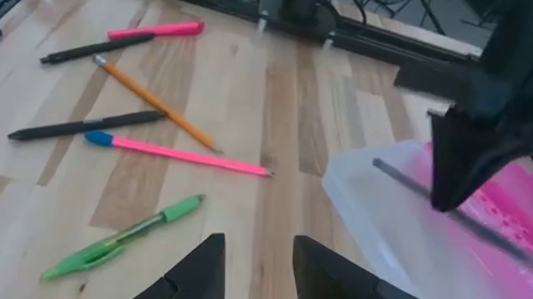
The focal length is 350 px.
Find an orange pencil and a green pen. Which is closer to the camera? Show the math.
Orange pencil: at (154, 102), depth ≈ 36.9 cm
Green pen: at (124, 239), depth ≈ 26.9 cm
Comparison: 26.9 < 36.9
Closer: green pen
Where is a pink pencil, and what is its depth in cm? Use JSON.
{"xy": [173, 151], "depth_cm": 33.4}
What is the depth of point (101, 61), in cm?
38.9
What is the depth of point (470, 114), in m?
0.193
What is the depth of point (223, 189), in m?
0.328
